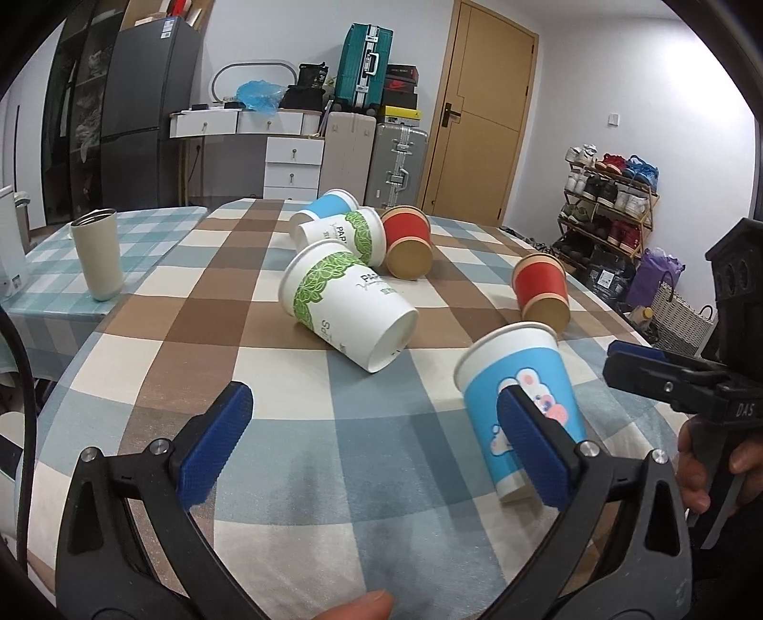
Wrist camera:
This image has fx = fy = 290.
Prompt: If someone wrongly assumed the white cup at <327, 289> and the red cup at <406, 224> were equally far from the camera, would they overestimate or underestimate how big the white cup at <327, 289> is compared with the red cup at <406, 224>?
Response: overestimate

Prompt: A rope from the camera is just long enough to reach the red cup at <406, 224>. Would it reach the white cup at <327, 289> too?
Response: yes

